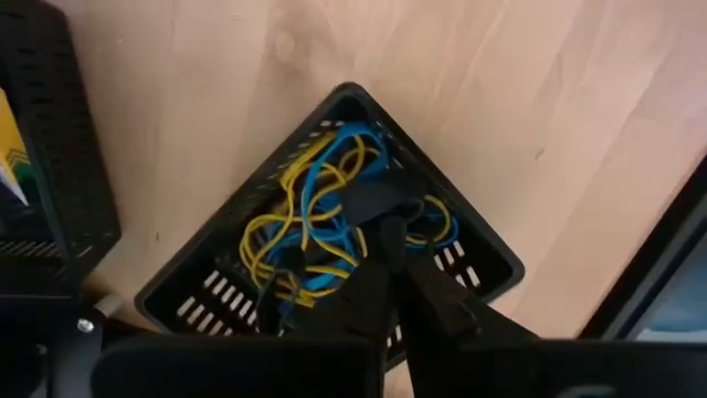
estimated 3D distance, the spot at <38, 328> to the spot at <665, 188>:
0.383 metres
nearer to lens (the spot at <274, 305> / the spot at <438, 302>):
the spot at <438, 302>
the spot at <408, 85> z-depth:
0.184 metres
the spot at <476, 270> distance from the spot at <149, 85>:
0.198 metres
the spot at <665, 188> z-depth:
0.193 metres
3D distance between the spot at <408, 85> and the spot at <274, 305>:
0.148 metres
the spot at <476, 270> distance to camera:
0.172 metres
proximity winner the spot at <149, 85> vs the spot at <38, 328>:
the spot at <149, 85>
